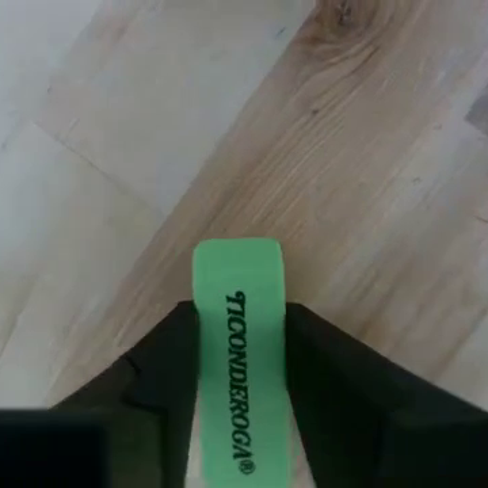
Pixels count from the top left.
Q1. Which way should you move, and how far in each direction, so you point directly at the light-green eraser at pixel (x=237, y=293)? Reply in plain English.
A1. To point right at the light-green eraser at pixel (x=237, y=293), I need to shift 0.2 cm left and 1.3 cm up.

